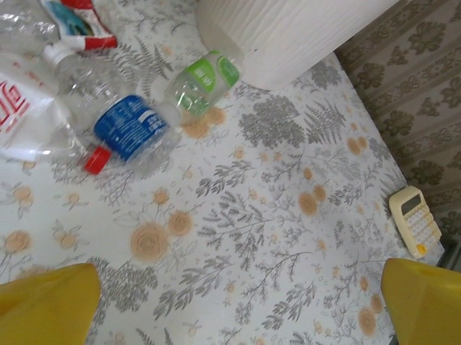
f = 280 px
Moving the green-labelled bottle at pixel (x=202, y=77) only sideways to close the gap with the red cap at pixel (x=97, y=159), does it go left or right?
left
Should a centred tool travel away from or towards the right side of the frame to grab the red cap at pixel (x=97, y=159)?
away from
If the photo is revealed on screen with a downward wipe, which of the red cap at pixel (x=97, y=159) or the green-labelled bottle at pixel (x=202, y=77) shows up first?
the green-labelled bottle
